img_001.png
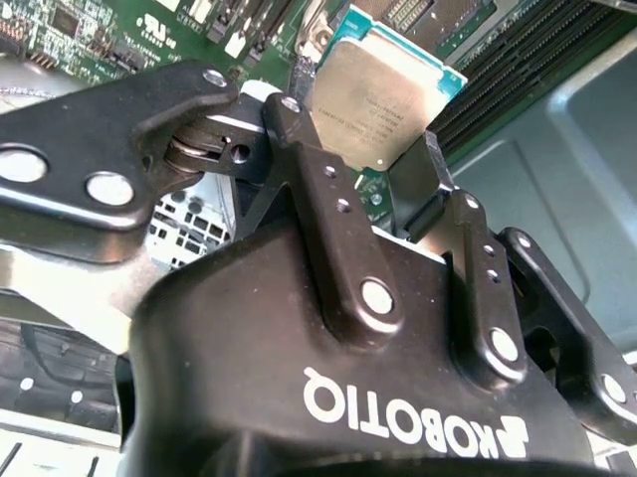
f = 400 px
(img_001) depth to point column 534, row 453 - 6.3cm
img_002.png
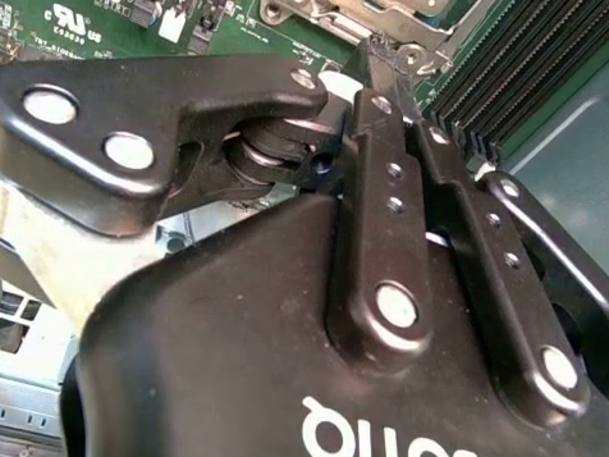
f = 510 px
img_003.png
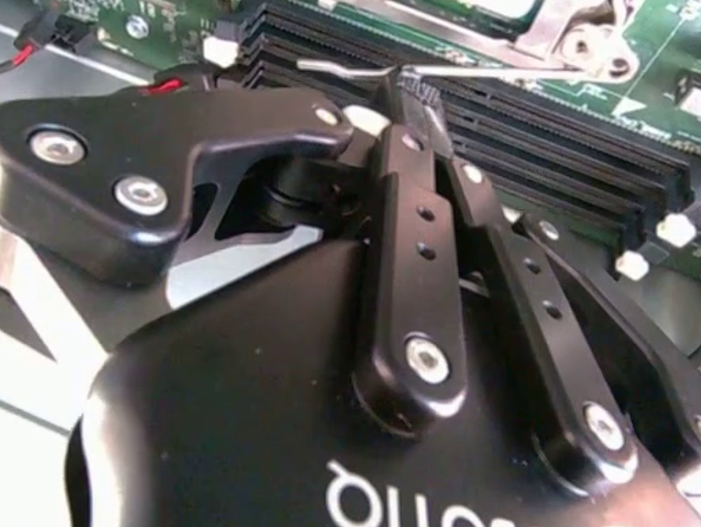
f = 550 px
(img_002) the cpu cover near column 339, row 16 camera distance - 17.7cm
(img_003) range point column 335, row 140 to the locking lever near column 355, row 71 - 7.3cm
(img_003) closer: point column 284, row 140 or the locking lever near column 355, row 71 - Point column 284, row 140
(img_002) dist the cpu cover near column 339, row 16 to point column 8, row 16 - 12.3cm
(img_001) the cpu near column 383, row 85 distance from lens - 12.3cm
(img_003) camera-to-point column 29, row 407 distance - 13.6cm
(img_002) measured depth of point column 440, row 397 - 6.1cm
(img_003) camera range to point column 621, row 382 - 9.2cm
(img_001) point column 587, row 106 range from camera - 20.0cm
